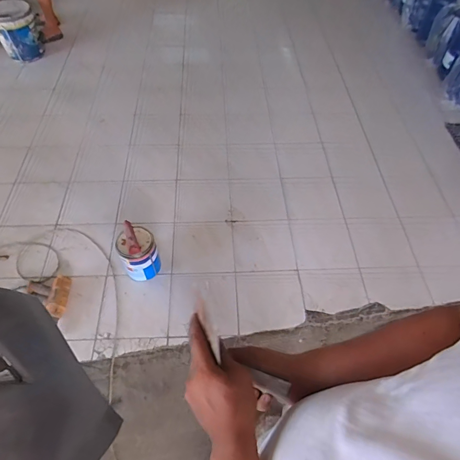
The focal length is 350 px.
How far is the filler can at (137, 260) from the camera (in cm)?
156.0
